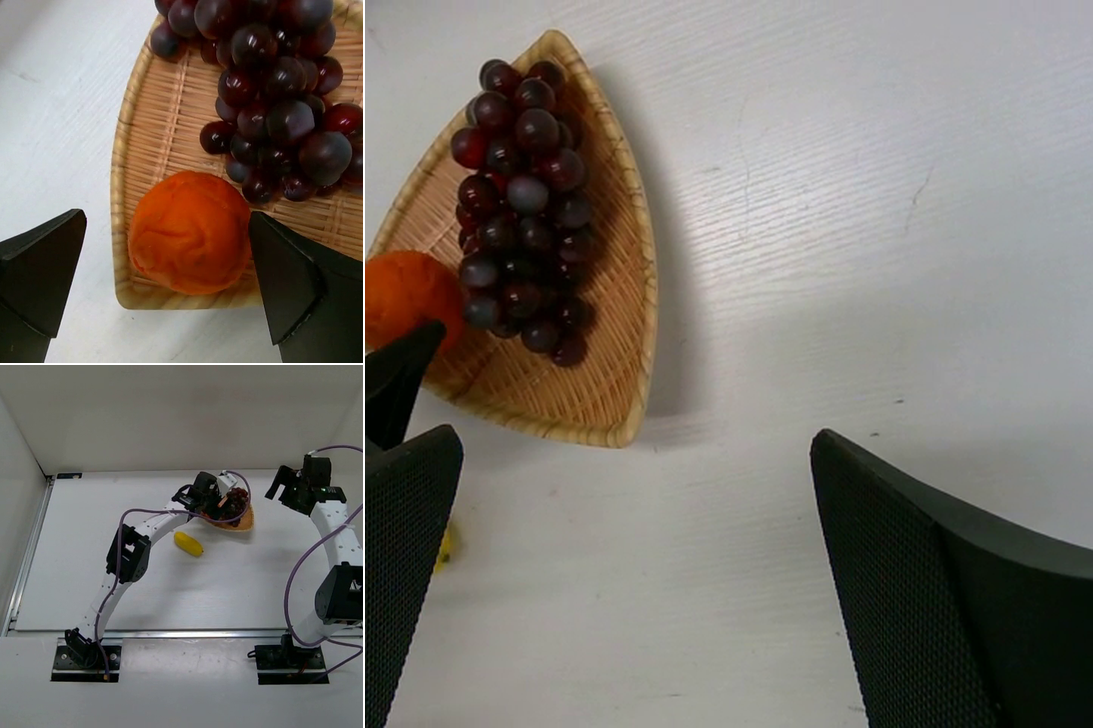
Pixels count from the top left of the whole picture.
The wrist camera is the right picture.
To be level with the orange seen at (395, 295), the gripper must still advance 15.3 cm.
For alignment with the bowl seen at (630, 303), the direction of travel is left.
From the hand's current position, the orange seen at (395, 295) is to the left.
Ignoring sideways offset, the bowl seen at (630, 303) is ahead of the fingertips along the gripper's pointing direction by 15.6 cm.
